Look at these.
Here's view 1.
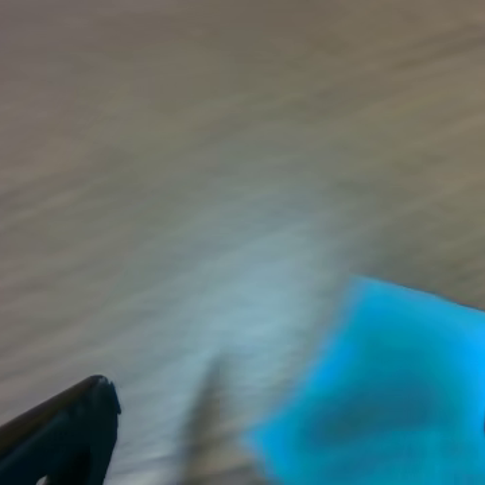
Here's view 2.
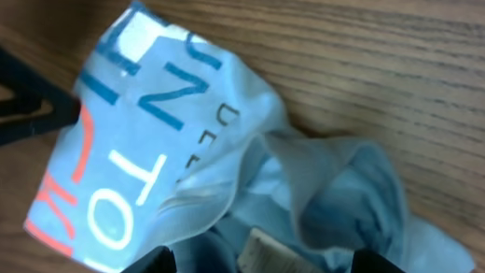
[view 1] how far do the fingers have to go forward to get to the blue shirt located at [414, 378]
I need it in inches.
2.0 inches

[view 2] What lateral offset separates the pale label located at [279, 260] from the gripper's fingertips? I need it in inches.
right 0.3 inches

